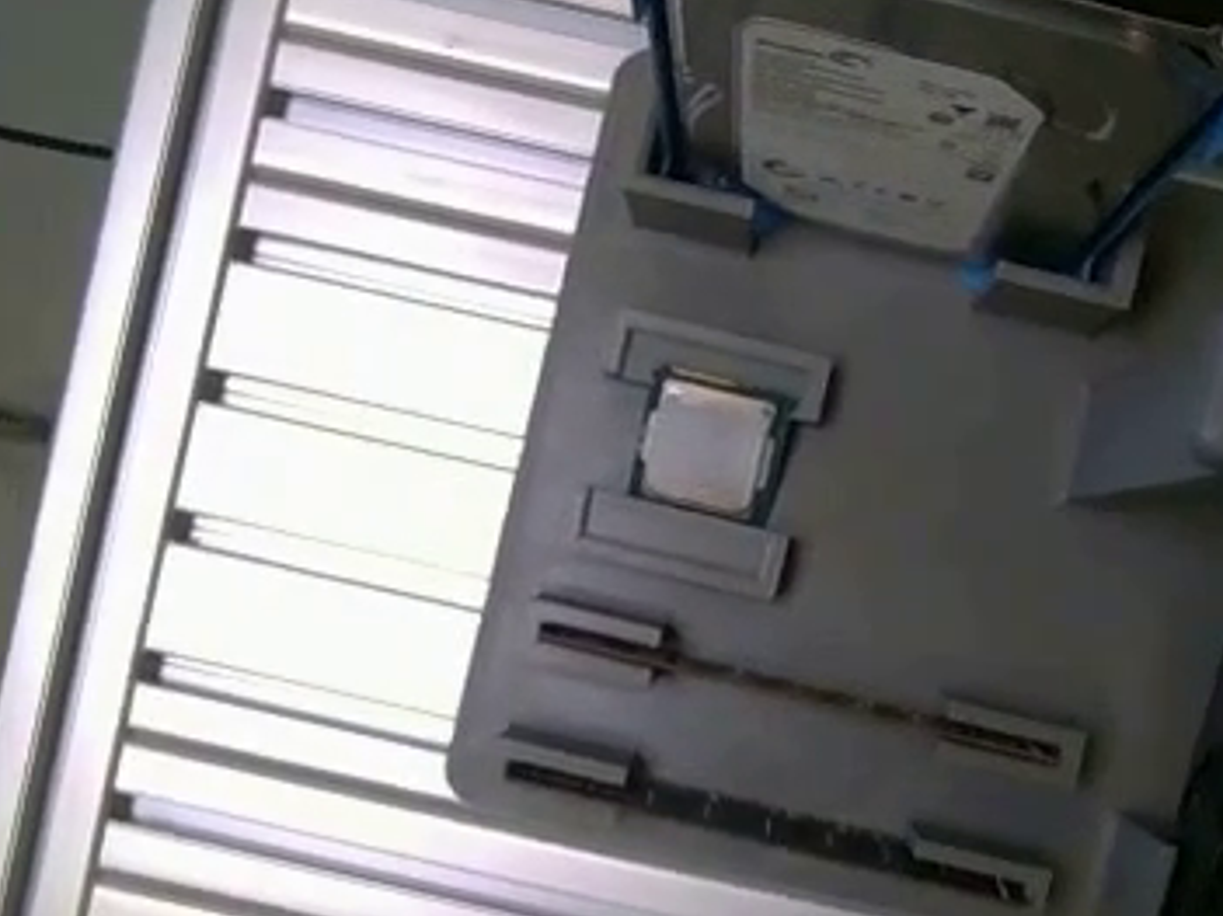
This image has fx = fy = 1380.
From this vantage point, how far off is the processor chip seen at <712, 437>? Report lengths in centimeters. ~35.7 centimeters.
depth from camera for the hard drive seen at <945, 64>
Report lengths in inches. ~9.6 inches.
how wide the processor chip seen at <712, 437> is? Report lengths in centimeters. ~3.4 centimeters.
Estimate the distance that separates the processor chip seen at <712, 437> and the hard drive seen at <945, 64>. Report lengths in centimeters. ~13.2 centimeters.
